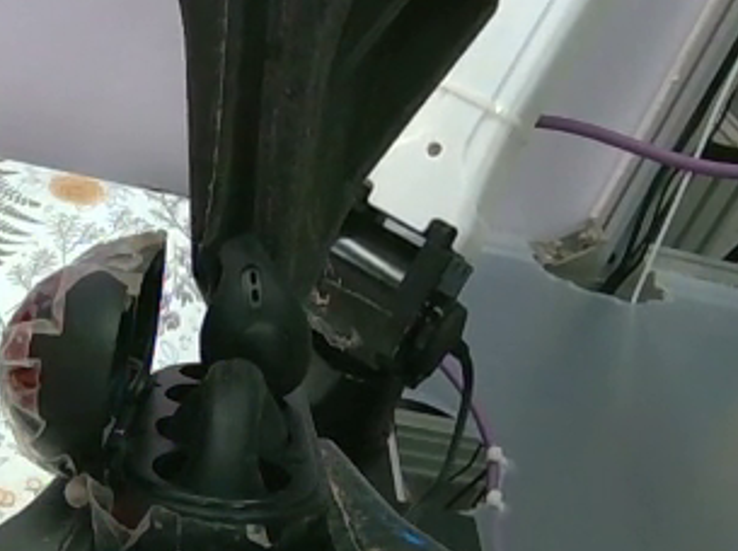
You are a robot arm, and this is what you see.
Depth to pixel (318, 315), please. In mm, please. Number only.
466
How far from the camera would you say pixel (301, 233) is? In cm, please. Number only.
14.3
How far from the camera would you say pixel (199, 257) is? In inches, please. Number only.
5.7
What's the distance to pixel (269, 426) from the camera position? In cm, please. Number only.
11.3
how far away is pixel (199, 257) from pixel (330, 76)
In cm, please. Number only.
3.3
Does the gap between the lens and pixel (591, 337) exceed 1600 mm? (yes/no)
no
